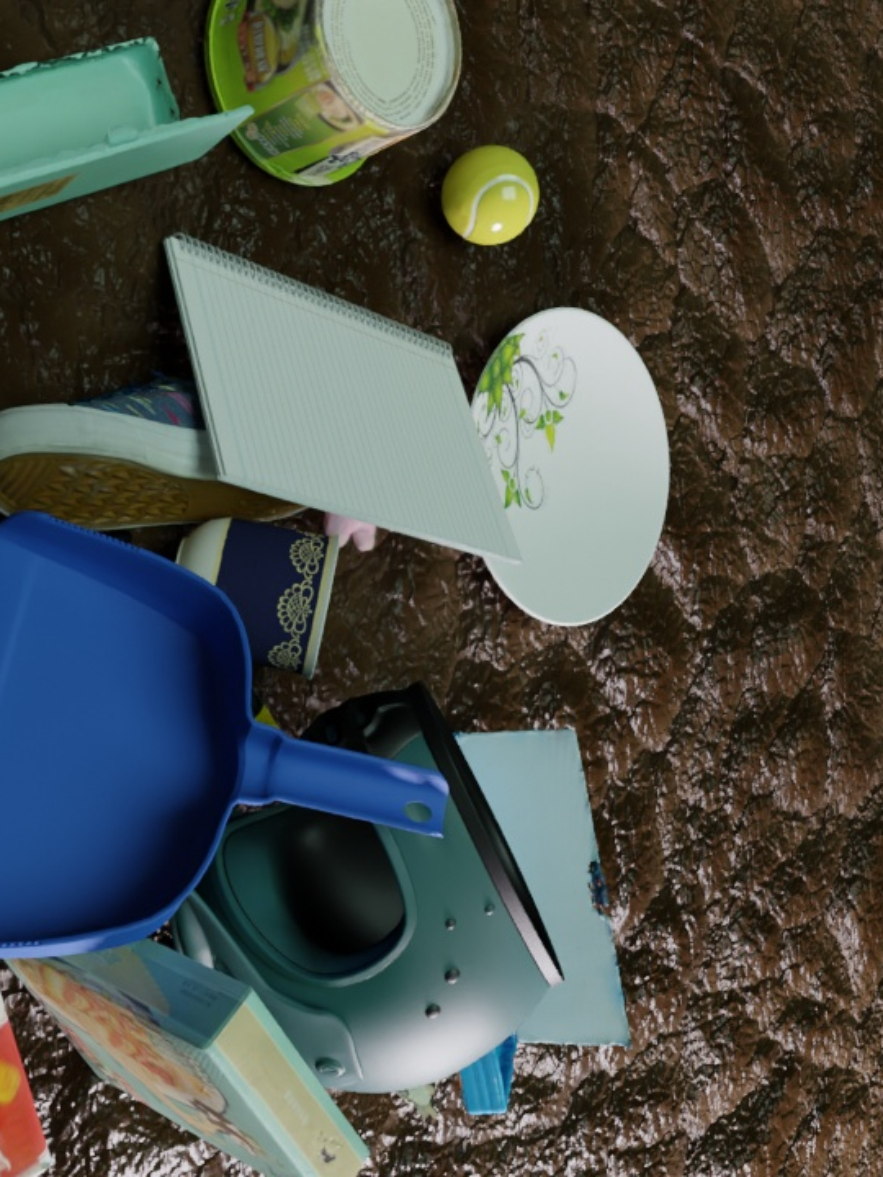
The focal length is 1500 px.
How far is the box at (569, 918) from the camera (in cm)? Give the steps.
Edge pixels: (497, 731), (502, 1112)
Real size ≈ 25.6 cm
Apparent size = √((502 - 497)² + (1112 - 731)²) = 381 px
Distance from the camera = focal length · real size / apparent size = 1500 · 25.6 / 381 = 100.8 cm
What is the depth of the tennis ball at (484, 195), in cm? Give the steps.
Edge pixels: (490, 144), (490, 245)
Real size ≈ 6.8 cm
Apparent size = 245 - 144 = 101 px
Distance from the camera = focal length · real size / apparent size = 1500 · 6.8 / 101 = 101.0 cm
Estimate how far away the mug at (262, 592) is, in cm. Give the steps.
Edge pixels: (175, 562), (330, 598)
Real size ≈ 9.4 cm
Apparent size = √((330 - 175)² + (598 - 562)²) = 159 px
Distance from the camera = focal length · real size / apparent size = 1500 · 9.4 / 159 = 88.7 cm
